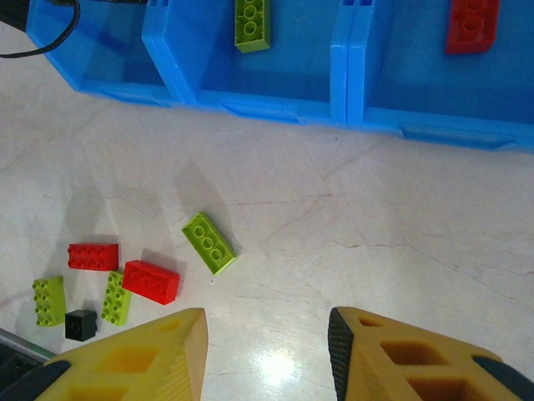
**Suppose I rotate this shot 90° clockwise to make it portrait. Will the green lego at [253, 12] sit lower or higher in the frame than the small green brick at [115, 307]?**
lower

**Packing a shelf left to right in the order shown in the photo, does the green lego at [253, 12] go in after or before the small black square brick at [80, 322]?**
after

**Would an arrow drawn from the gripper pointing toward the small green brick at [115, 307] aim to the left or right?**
left

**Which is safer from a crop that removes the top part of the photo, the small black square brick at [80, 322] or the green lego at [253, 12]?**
the small black square brick

